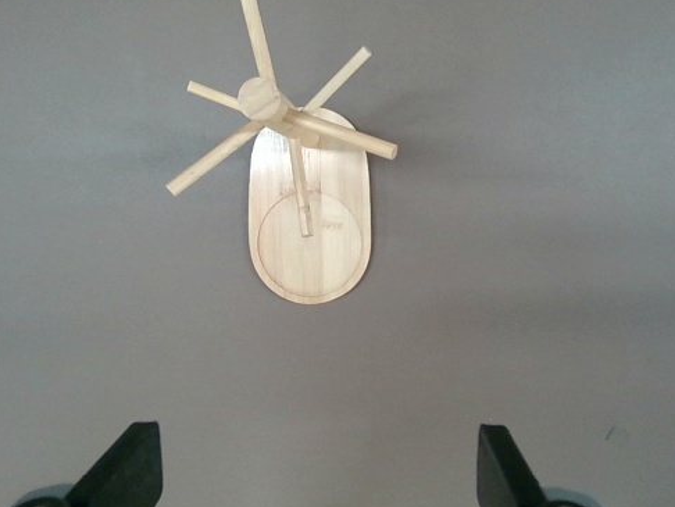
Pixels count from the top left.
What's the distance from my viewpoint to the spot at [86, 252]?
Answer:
Around 0.633 meters.
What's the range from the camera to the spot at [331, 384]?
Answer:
0.641 meters from the camera.
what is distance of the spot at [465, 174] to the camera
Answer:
0.600 meters or so.
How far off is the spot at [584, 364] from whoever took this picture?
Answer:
I'd say 0.622 meters.
